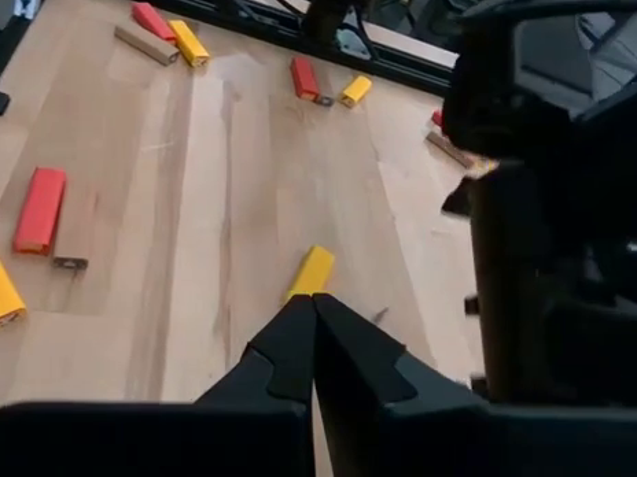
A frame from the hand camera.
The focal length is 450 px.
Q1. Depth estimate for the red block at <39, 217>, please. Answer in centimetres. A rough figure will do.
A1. 33cm

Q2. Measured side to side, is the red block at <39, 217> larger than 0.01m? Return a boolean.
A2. True

